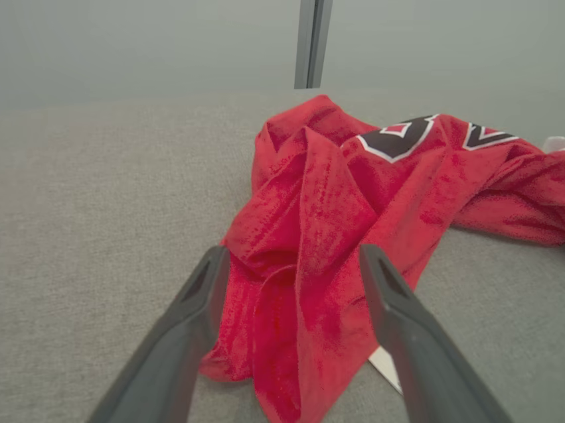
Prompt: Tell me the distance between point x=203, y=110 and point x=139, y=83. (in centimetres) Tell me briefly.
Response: Somewhere around 37.1 cm.

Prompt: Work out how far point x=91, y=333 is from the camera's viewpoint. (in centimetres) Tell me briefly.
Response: I'd estimate 17.4 cm.

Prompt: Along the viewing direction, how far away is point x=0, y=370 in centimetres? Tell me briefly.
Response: The camera is 15.8 cm from point x=0, y=370.

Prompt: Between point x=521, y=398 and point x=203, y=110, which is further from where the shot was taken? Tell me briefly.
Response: That would be point x=203, y=110.

